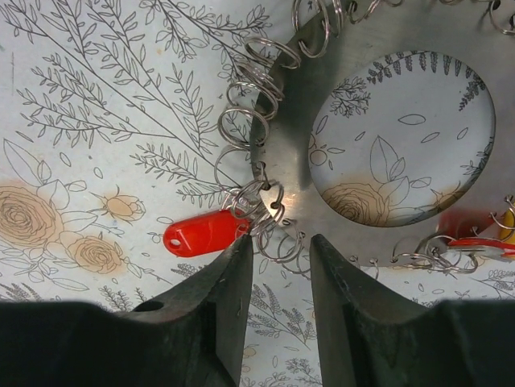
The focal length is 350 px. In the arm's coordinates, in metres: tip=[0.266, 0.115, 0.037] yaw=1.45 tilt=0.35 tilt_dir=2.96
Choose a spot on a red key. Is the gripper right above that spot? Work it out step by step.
Red key: at (199, 235)
Spot straight below the gripper: (279, 202)
Gap right in the image ≈ -0.043 m
Gap up in the image ≈ -0.019 m
Image right, in the arm's axes = (cos(yaw), sin(yaw)) = (cos(1.45), sin(1.45)) = (0.121, 0.993)
Image up, in the arm's axes = (-sin(yaw), cos(yaw)) = (-0.993, 0.121)
Move = gap right * image right + gap up * image up = -0.043 * (0.121, 0.993) + (-0.019) * (-0.993, 0.121) = (0.014, -0.045) m
Target = tip + move = (0.266, 0.115) + (0.014, -0.045) = (0.280, 0.070) m
Length of the move = sqrt(0.014^2 + (-0.045)^2) = 0.047 m
Lined up (within 0.02 m)? 0.047 >= 0.02, so no
